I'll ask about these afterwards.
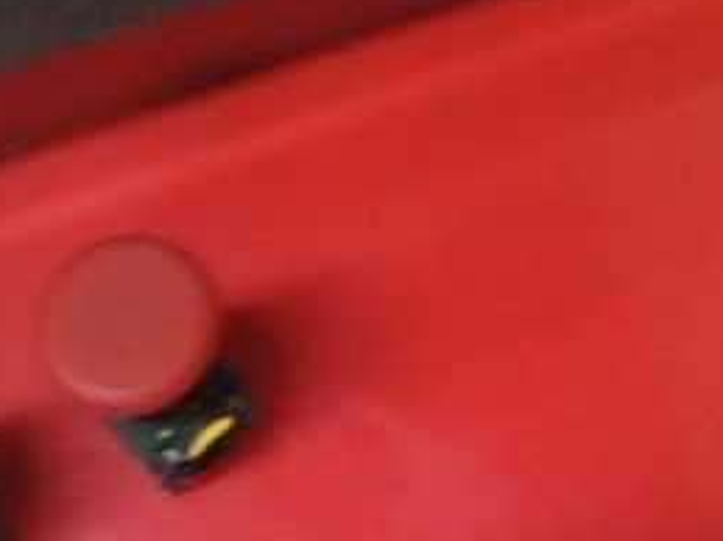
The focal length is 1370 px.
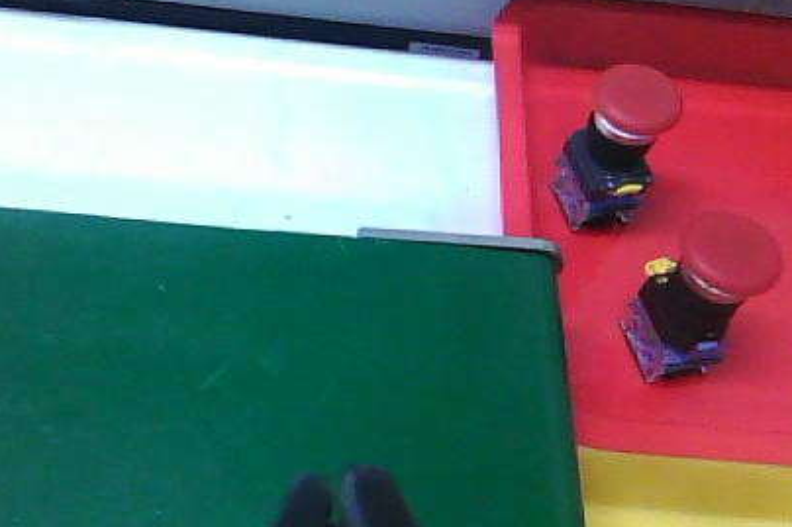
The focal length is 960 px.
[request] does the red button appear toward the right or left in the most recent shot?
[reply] Right
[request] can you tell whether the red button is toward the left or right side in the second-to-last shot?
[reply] Left
